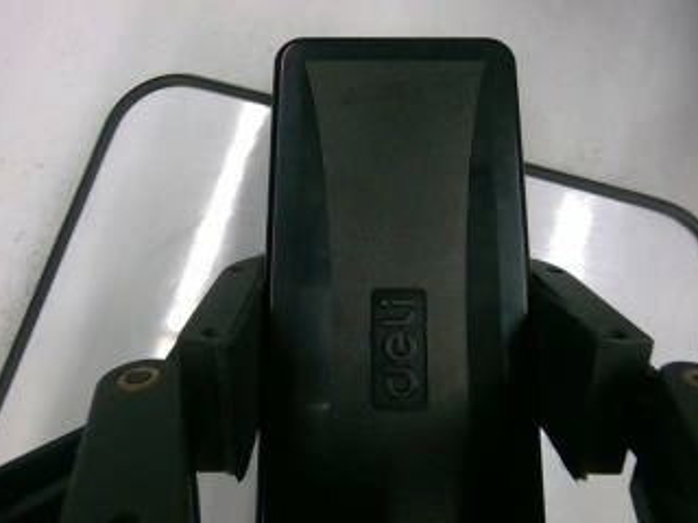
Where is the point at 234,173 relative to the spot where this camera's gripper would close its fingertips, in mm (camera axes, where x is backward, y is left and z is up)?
(-9, 39, 30)

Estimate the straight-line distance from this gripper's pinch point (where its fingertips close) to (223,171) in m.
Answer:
0.053

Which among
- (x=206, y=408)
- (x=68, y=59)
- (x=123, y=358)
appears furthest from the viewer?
(x=68, y=59)

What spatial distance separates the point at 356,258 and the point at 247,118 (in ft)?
0.213

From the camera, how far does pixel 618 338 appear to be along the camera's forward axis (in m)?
0.063

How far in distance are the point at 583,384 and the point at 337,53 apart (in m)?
0.068

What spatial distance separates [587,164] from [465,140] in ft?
0.192

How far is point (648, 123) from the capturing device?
124 millimetres

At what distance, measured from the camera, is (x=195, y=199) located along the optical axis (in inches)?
4.78

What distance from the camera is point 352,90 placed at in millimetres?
85

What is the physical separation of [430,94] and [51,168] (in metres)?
0.107

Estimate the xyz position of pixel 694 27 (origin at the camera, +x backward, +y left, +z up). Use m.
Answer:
(-0.129, -0.095, 0.064)

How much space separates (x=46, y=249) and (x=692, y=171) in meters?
0.171

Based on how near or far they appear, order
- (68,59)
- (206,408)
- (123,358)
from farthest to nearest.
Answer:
(68,59)
(123,358)
(206,408)

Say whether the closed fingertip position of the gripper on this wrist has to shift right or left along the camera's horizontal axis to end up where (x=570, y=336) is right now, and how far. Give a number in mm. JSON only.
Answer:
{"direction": "right", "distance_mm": 22}

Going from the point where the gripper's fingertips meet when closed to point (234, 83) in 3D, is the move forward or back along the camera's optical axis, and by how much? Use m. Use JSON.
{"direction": "forward", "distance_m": 0.018}

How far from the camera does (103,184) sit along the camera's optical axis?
0.405 feet

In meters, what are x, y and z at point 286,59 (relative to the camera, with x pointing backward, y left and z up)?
(-0.087, 0.011, 0.037)

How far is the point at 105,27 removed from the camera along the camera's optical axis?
137 millimetres

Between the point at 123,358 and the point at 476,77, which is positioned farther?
the point at 123,358

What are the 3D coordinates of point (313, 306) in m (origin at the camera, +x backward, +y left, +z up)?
(-0.078, 0.006, -0.007)

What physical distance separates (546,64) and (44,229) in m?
0.143

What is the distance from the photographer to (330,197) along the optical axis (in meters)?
0.082

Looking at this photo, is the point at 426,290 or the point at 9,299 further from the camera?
the point at 9,299

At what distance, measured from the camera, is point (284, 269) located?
80 millimetres

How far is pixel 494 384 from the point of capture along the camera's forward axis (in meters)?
0.075

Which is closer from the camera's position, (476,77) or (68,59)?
(476,77)
